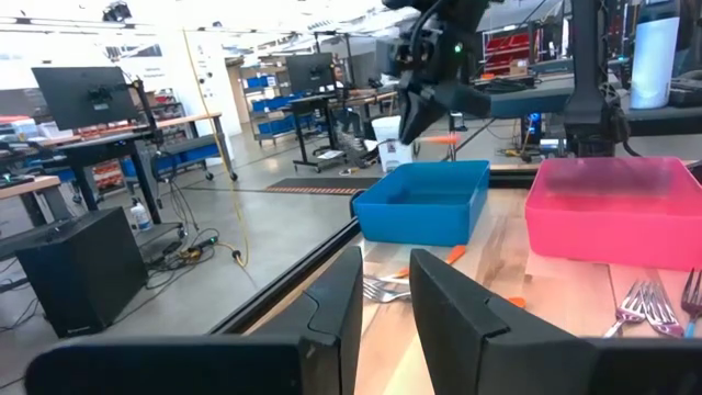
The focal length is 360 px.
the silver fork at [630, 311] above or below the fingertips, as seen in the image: below
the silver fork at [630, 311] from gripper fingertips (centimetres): 35.5
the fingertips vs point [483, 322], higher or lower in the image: higher
